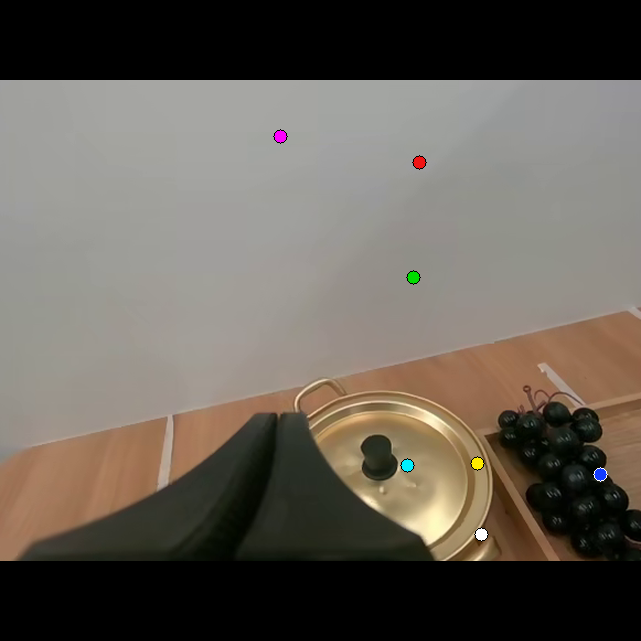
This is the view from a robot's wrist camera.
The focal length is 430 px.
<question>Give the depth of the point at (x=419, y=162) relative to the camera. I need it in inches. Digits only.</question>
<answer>16.5</answer>
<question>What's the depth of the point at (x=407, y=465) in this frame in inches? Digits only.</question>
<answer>13.3</answer>
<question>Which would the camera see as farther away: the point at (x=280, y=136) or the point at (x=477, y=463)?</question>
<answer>point at (x=280, y=136)</answer>
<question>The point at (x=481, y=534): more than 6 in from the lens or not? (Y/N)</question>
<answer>Y</answer>
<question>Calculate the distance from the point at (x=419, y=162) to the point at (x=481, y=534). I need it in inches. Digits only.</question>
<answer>12.9</answer>
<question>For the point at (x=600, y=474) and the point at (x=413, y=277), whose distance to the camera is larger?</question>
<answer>point at (x=413, y=277)</answer>
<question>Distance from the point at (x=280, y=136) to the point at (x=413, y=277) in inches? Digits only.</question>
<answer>8.3</answer>
